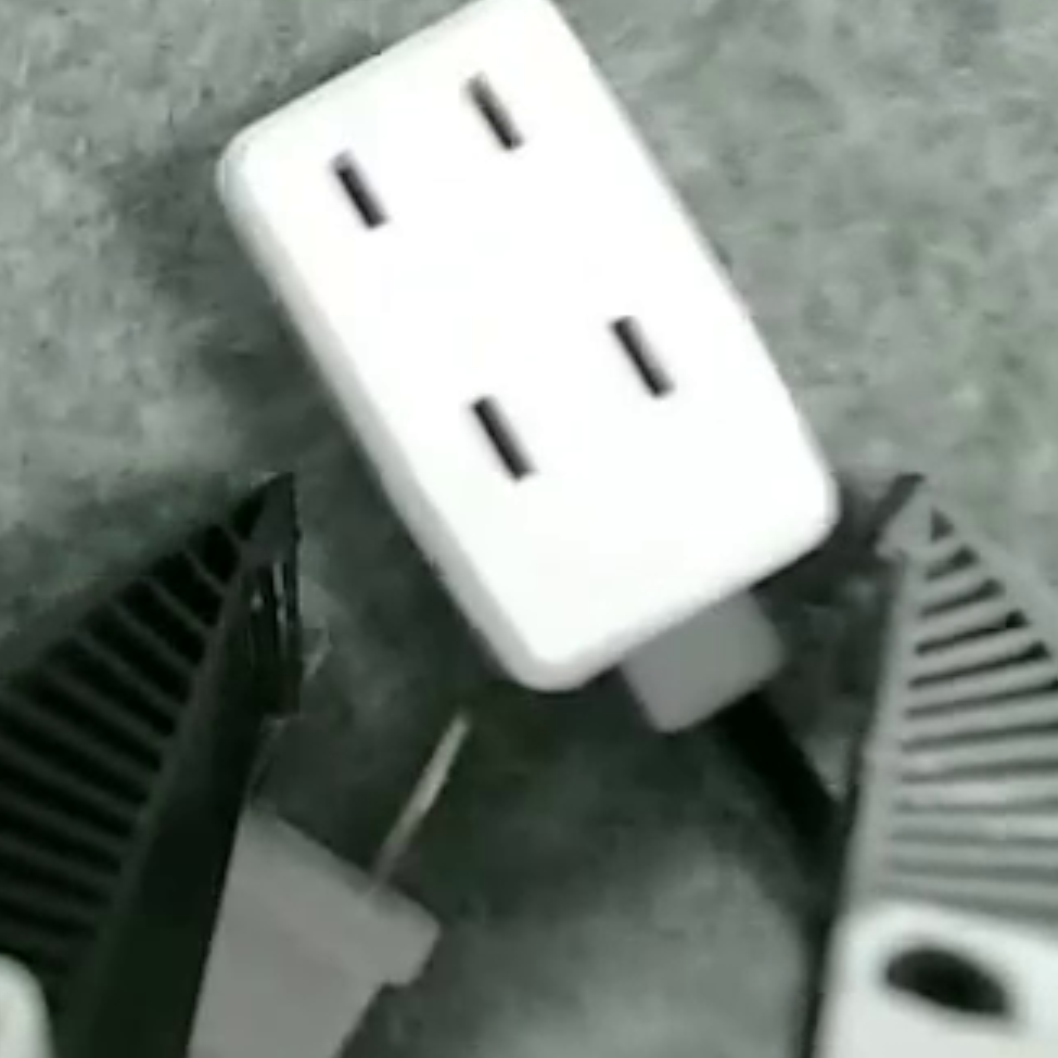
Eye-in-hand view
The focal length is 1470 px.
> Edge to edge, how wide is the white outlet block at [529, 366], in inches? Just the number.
1.2
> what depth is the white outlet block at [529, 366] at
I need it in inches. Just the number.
4.2
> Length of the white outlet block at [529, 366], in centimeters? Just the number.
5.8
